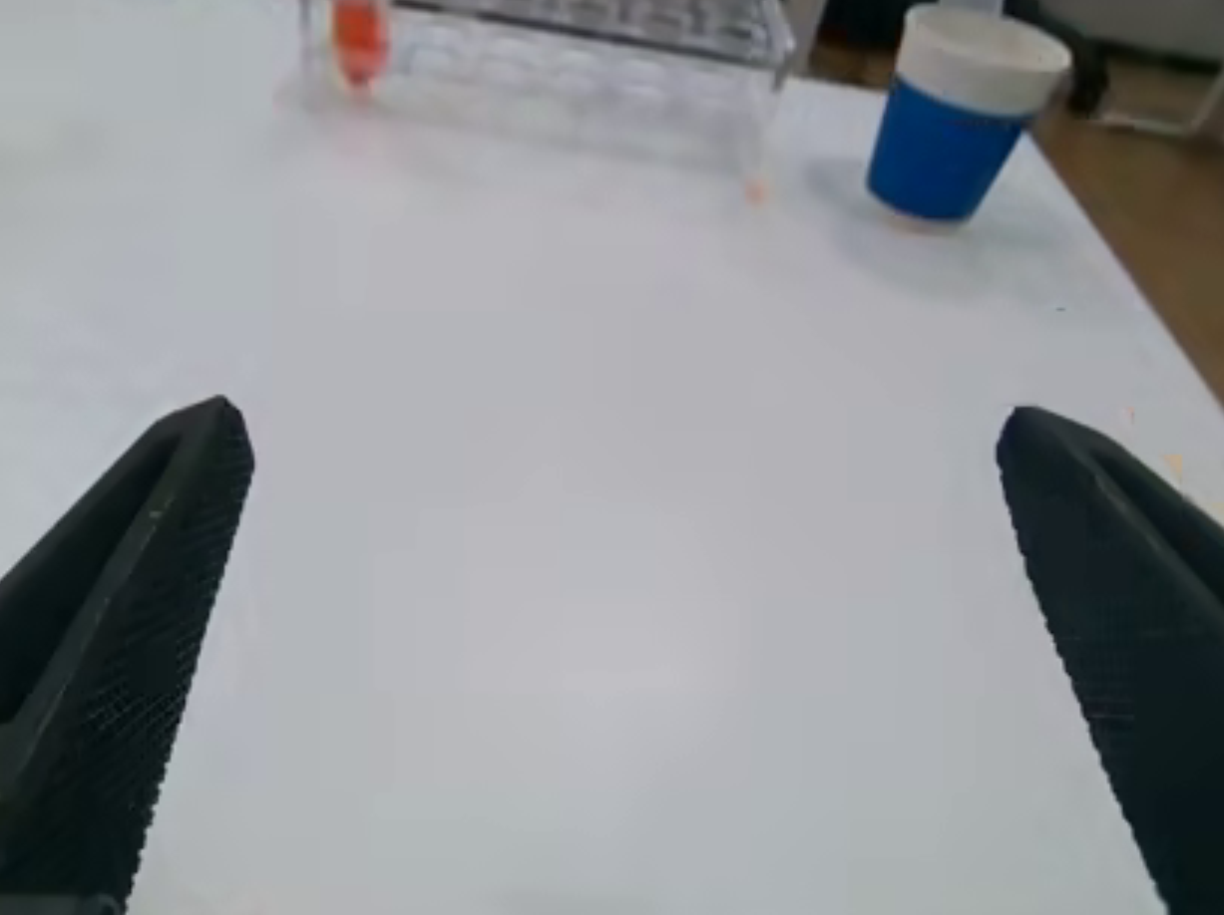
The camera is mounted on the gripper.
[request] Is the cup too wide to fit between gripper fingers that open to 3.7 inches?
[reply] no
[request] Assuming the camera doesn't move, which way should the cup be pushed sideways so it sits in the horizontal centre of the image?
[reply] left
